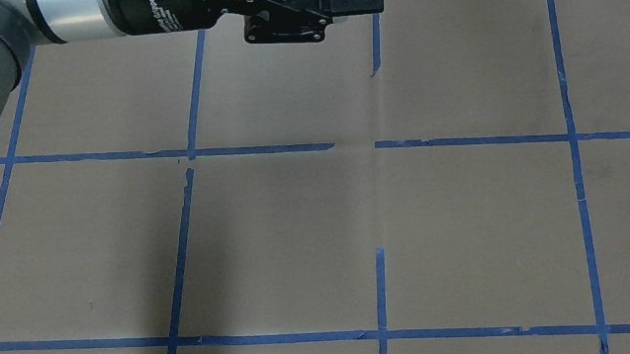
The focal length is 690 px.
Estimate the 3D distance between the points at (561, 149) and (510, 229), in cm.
12.6
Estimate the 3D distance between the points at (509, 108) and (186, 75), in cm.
43.7
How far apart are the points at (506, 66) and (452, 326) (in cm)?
35.3
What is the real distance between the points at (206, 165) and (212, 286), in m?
0.16
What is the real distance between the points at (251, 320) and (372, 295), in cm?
14.3
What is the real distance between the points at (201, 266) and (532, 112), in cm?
45.9
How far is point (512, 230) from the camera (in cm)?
83.0
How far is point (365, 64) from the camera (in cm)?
93.7
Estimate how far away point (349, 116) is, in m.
0.90
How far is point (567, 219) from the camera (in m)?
0.83
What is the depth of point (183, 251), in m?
0.84
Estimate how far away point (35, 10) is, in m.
0.43
